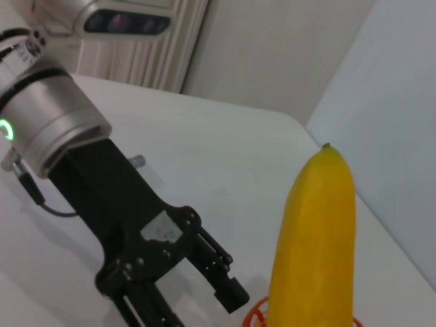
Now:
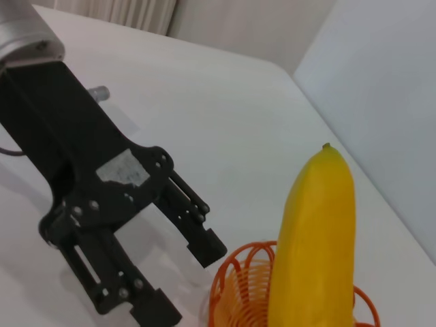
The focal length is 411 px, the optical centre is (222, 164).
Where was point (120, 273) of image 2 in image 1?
[163, 319]
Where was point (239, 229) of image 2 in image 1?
[258, 275]
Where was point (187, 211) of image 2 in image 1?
[214, 262]
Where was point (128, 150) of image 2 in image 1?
[164, 211]
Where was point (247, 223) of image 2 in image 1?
[266, 270]
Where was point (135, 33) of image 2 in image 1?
[158, 95]
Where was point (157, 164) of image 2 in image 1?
[188, 222]
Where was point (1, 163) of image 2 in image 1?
[53, 223]
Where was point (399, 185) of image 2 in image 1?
[408, 229]
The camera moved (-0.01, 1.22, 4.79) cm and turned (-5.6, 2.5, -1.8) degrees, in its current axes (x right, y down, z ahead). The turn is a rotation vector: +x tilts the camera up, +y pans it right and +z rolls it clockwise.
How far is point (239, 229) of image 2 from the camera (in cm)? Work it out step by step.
Same point in image 1: (258, 275)
Lens distortion: small
With the camera's turn undone = (258, 275) rotated by (5.6, -2.5, 1.8) degrees = (237, 233)
Disparity in y = 233 - 229 = 4 px, too small to triangulate
Depth ≈ 34.8 cm
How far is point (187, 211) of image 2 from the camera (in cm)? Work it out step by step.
Same point in image 1: (214, 262)
Lens distortion: small
With the camera's turn undone = (214, 262) rotated by (5.6, -2.5, 1.8) degrees = (194, 220)
Disparity in y = 220 - 211 = 9 px, too small to triangulate
Depth ≈ 24.6 cm
